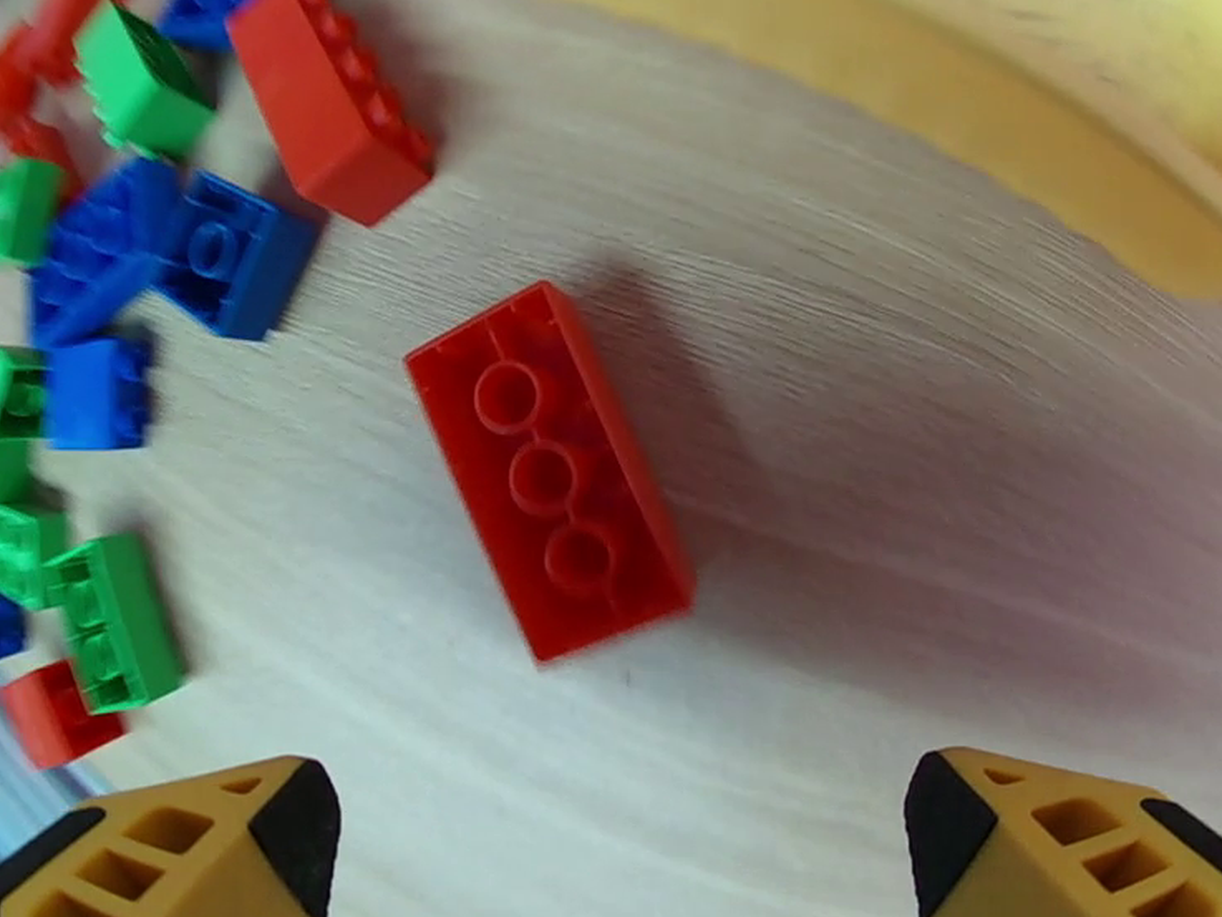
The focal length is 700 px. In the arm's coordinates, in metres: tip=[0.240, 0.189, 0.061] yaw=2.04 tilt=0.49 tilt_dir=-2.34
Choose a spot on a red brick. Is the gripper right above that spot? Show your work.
Red brick: at (547, 470)
Spot straight below the gripper: (666, 682)
Gap right in the image ≈ -0.019 m
Gap up in the image ≈ 0.046 m
Image right, in the arm's axes = (cos(yaw), sin(yaw)) = (cos(2.04), sin(2.04)) = (-0.452, 0.892)
Image up, in the arm's axes = (-sin(yaw), cos(yaw)) = (-0.892, -0.452)
Move = gap right · image right + gap up · image up = -0.019 · (-0.452, 0.892) + 0.046 · (-0.892, -0.452) = (-0.032, -0.038) m
Goal = tip + move = (0.240, 0.189) + (-0.032, -0.038) = (0.208, 0.151) m
Distance to move = √((-0.032)² + (-0.038)²) = 0.050 m
Lined up (within 0.02 m)? 0.050 ≥ 0.02, so no
